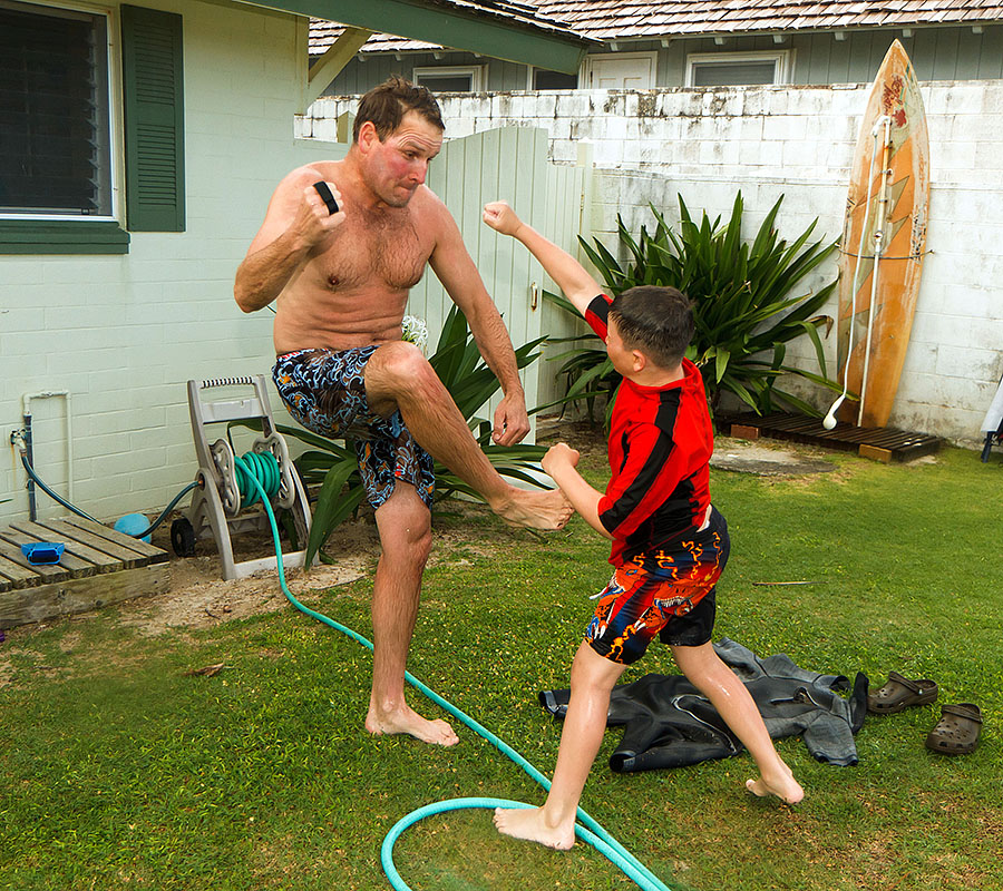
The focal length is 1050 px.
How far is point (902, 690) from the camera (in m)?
3.41
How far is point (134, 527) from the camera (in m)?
4.95
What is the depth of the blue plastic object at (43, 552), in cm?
421.5
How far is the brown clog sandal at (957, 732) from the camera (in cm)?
317.0
